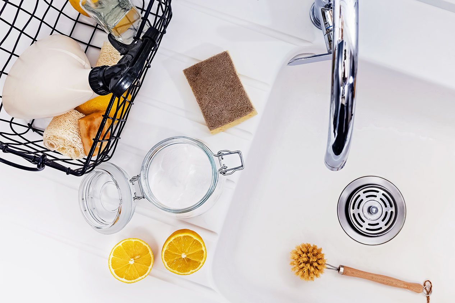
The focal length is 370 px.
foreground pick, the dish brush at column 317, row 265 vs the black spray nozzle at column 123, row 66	The black spray nozzle.
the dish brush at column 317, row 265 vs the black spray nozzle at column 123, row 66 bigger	The dish brush.
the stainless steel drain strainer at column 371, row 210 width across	4.6 inches.
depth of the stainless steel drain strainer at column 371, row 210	25.0 inches.
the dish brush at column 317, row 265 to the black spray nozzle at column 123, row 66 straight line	15.5 inches.
